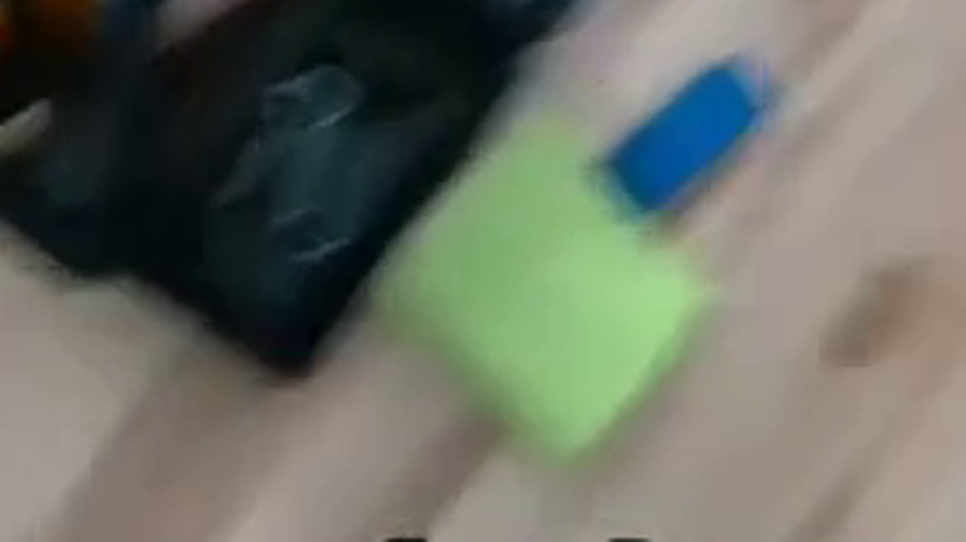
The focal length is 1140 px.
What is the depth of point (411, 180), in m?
0.288
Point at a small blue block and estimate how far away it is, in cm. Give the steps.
Position in the image: (701, 124)
Edges: (624, 194), (758, 71)
Apparent span = √((758 − 624)² + (194 − 71)²) = 182 px
Physical span ≈ 5.1 cm
Depth = focal length × physical span / apparent span = 1140 × 5.1 / 182 = 31.9 cm
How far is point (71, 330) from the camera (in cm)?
29.0
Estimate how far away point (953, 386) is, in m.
0.343
